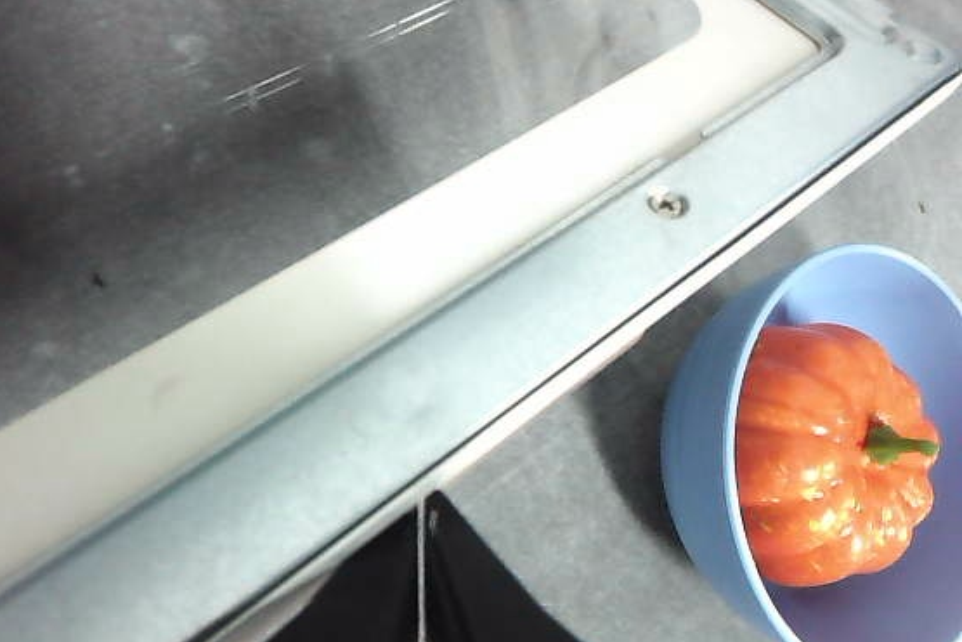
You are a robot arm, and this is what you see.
In the wrist image, what vertical offset does the blue bowl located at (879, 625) have from the end effector's pointing axis in inches? Answer in JSON. Positive means down.
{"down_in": 4.5}
How far to the left or right of where the gripper is pointing is the blue bowl in inches? Answer in JSON. Use signs: + is right.
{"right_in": 6.0}
What's the approach-axis offset to the blue bowl from the fingertips in inches? Answer in JSON.
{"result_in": 4.2}
